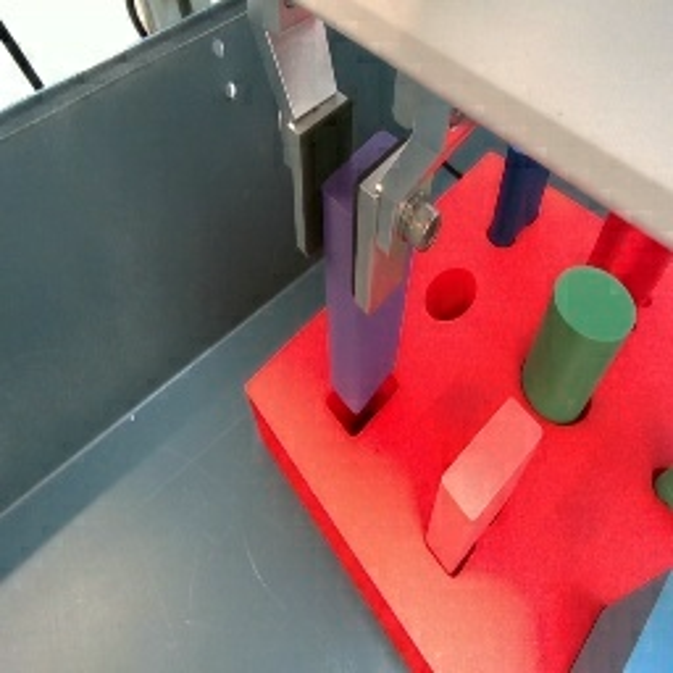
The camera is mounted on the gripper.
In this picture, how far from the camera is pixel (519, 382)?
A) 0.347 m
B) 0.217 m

B

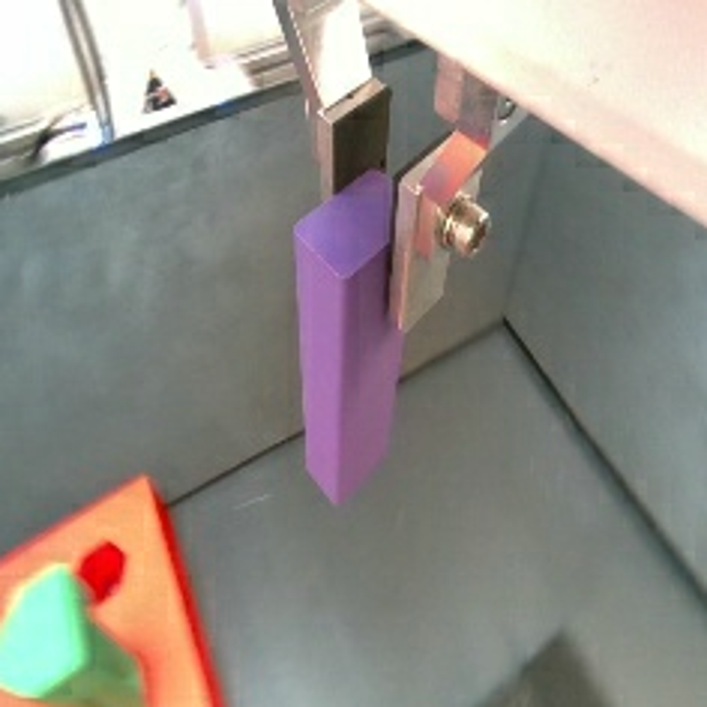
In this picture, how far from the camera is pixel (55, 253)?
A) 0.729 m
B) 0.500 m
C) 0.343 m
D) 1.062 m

C

